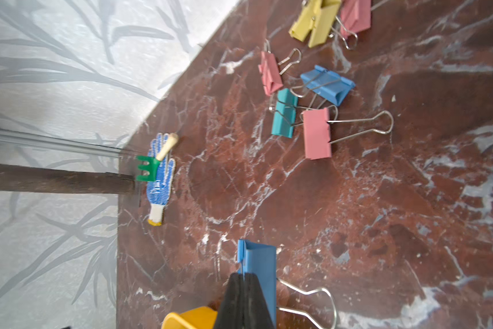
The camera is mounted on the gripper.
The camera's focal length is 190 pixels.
**Question:** Regarding the picture, is the yellow clip at (316, 18) down or up from the blue clip at (323, 82)? Format: JSON
**Answer:** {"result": "up"}

**Question:** if the fingers only open to 1.3 centimeters, is the pink clip at (316, 118) narrow enough for them? Format: JSON
**Answer:** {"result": false}

**Question:** Relative to where the pink clip at (316, 118) is in the frame, is the yellow clip at (316, 18) up or down? Format: JSON
**Answer:** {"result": "up"}

